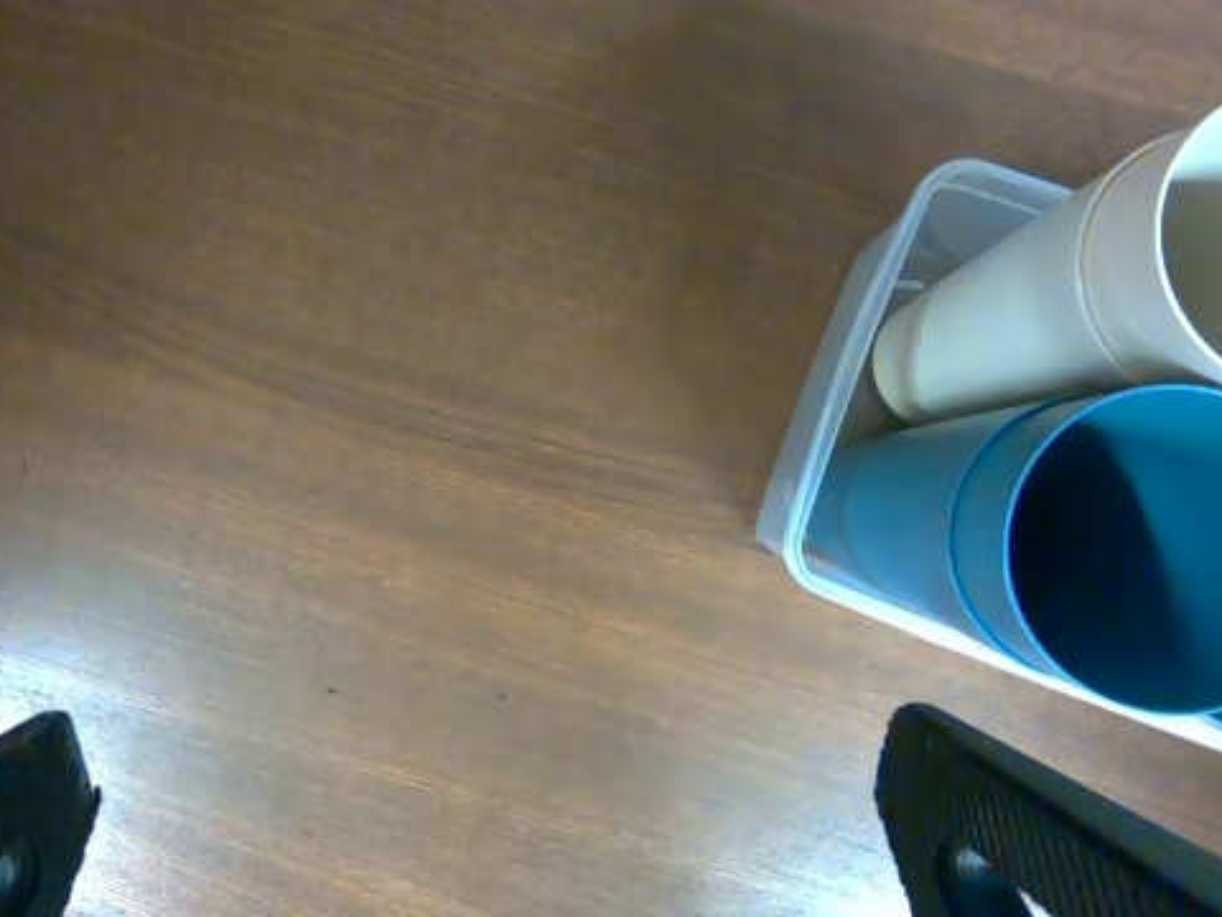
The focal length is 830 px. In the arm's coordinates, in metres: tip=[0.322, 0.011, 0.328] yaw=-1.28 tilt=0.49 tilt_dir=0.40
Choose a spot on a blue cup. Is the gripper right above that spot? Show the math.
Blue cup: at (1129, 533)
Going straight down, the gripper lands at: (526, 545)
Gap right in the picture ≈ 0.213 m
Gap up in the picture ≈ 0.017 m
Picture right, in the arm's axes = (cos(yaw), sin(yaw)) = (cos(-1.28), sin(-1.28)) = (0.287, -0.958)
Picture up, in the arm's axes = (-sin(yaw), cos(yaw)) = (0.958, 0.287)
Move = gap right * picture right + gap up * picture up = 0.213 * (0.287, -0.958) + 0.017 * (0.958, 0.287) = (0.077, -0.199) m
New position = tip + move = (0.322, 0.011) + (0.077, -0.199) = (0.399, -0.188) m
Length of the move = sqrt(0.077^2 + (-0.199)^2) = 0.213 m
Lined up (within 0.02 m)? 0.213 >= 0.02, so no
